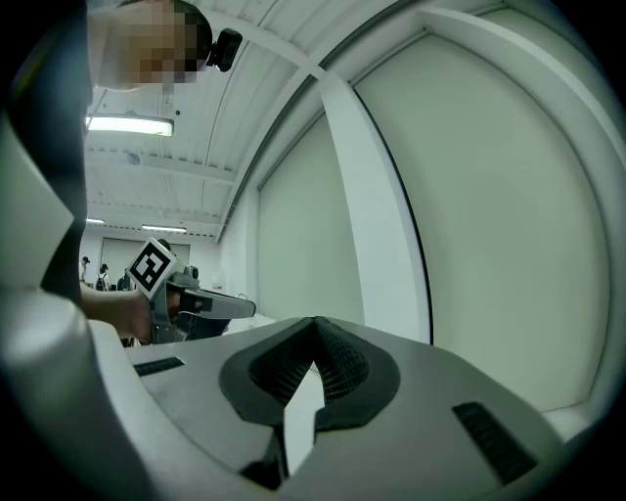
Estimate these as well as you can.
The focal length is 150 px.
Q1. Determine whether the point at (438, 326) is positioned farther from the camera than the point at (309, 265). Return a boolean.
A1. false

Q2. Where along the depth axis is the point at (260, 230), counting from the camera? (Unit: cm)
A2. 202.9 cm

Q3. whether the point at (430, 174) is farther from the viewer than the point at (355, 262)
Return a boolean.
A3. false

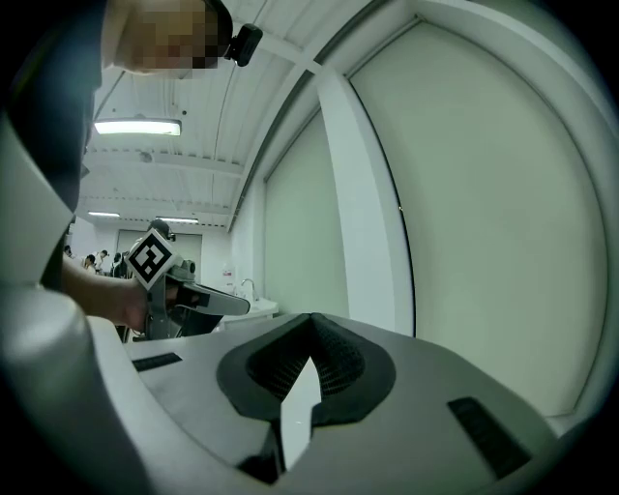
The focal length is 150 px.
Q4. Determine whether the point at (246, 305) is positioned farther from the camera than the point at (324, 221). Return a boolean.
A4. false

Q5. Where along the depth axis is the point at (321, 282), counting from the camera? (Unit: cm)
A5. 101.7 cm

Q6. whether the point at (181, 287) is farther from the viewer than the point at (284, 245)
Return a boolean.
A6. false

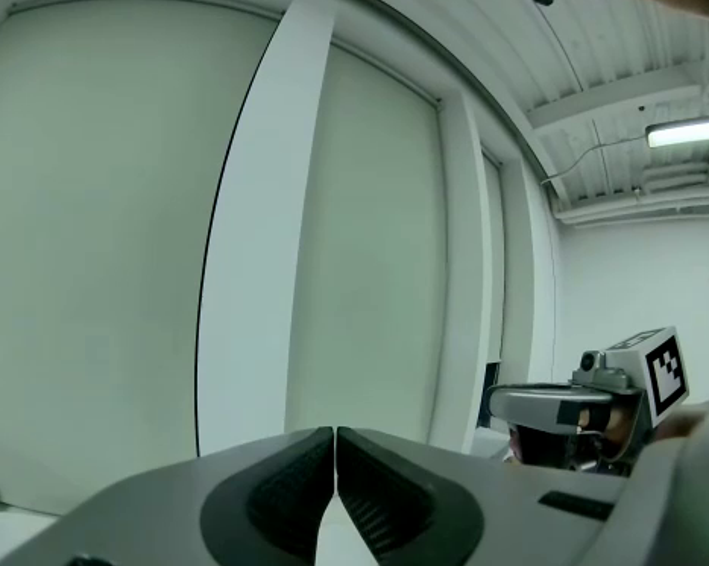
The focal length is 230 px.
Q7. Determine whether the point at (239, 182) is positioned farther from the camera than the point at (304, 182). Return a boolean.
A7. false

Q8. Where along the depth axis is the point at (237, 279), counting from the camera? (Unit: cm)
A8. 46.6 cm

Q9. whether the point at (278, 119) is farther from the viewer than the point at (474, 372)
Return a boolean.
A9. false

